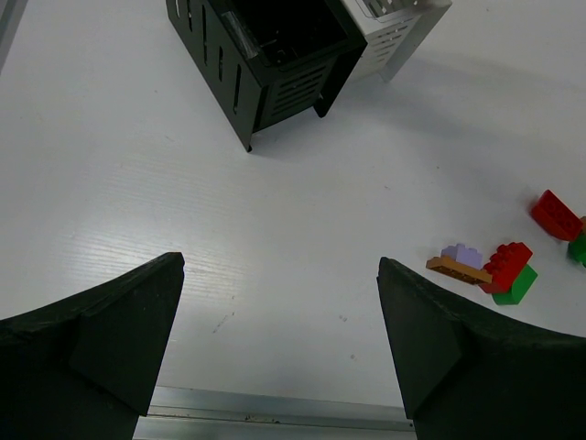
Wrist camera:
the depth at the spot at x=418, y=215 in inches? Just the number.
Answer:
16.9
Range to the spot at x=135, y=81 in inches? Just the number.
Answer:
15.3
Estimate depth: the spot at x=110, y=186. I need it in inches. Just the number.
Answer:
14.2
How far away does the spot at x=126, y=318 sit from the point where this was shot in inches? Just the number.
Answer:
4.0
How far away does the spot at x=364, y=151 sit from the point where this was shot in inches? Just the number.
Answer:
17.0
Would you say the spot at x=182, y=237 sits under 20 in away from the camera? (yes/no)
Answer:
Yes
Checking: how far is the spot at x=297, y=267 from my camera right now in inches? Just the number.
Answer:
15.1
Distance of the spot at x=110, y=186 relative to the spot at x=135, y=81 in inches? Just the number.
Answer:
4.8
